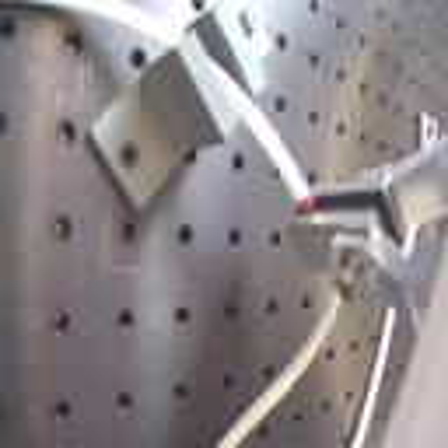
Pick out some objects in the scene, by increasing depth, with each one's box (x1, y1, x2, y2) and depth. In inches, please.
gray metal bracket: [192, 4, 266, 98]; 4.9 in
gray metal bracket: [91, 32, 238, 210]; 5.1 in

